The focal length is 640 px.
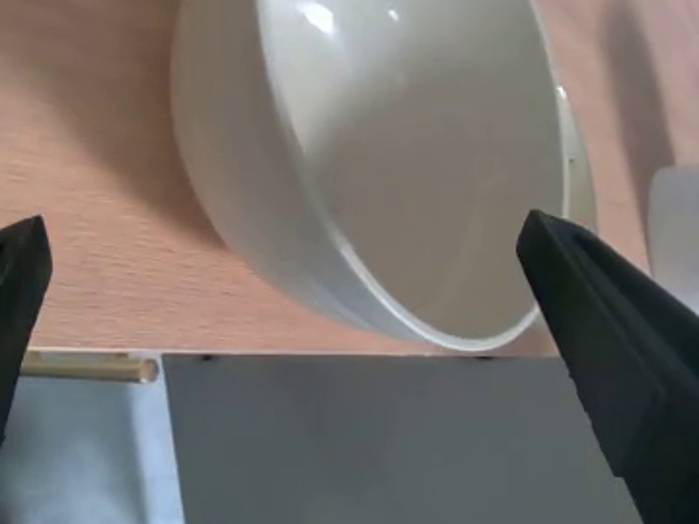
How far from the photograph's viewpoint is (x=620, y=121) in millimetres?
490

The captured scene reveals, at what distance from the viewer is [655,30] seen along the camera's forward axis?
0.619 m

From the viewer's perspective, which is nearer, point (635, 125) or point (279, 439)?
point (635, 125)

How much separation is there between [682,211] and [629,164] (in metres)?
0.069

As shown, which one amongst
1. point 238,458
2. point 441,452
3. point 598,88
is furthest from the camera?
point 238,458

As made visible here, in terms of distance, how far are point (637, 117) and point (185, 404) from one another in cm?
71.7

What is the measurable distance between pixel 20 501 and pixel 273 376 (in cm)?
45.1

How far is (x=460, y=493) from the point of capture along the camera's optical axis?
64.3 centimetres

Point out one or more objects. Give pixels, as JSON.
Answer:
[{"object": "deep bowl", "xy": [378, 121]}]

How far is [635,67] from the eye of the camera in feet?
1.791

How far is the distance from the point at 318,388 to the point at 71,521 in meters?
0.513

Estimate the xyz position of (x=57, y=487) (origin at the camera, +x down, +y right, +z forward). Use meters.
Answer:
(0.358, -0.458, 0.929)

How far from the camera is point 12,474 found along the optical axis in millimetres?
870

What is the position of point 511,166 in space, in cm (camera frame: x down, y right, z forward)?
(-3.0, 5.0, 21.2)

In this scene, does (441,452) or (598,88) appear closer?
(598,88)

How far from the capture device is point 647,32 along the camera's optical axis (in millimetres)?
591

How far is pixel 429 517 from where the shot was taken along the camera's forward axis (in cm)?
66.9

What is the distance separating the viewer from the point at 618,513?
54.6 centimetres
